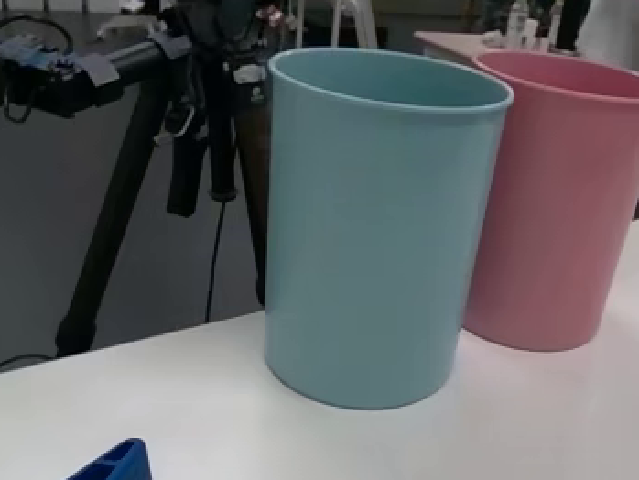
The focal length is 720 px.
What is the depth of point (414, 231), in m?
0.41
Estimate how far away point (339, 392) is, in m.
0.47
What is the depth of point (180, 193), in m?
0.63
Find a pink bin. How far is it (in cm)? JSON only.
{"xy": [572, 163], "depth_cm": 49.7}
